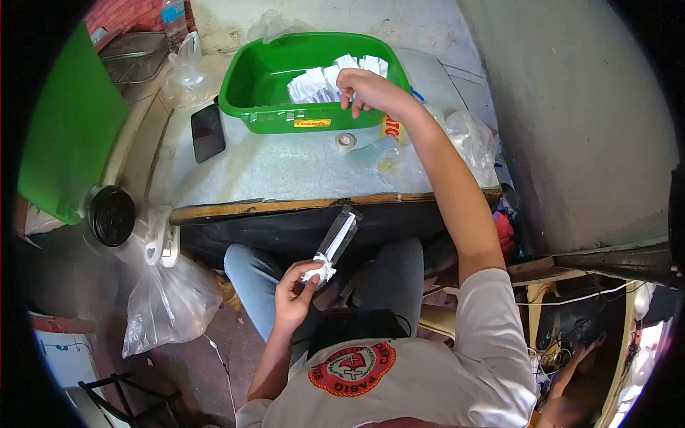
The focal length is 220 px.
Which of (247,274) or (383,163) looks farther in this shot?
(247,274)

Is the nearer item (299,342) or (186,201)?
(186,201)

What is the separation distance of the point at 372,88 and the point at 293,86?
29.4 centimetres

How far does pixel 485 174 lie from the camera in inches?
17.88

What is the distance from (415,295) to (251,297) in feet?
1.47

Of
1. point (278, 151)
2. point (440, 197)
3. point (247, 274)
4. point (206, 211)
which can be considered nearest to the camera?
point (440, 197)

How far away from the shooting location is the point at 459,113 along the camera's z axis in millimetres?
439

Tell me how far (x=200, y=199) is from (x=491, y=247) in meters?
0.54

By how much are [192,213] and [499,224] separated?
132.5 cm

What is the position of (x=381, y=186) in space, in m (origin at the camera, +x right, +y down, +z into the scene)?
(0.060, -0.066, 0.441)

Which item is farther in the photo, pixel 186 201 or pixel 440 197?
pixel 186 201

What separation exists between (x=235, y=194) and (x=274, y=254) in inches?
9.53

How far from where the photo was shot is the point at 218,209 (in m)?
0.39

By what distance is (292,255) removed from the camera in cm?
57.8

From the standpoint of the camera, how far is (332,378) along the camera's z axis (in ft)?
0.83

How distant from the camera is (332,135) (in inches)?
18.11

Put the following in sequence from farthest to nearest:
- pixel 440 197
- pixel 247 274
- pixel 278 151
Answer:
pixel 247 274 > pixel 278 151 > pixel 440 197

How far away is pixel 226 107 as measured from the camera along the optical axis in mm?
318

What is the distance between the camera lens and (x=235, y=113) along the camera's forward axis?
31.6 cm

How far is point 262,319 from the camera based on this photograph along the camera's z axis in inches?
18.61

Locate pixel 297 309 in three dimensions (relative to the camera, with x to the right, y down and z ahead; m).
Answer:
(-0.091, 0.148, 0.331)

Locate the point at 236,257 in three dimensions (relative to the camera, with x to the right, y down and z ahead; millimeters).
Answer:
(-299, 99, 506)

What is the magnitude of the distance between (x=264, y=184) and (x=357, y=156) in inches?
8.04
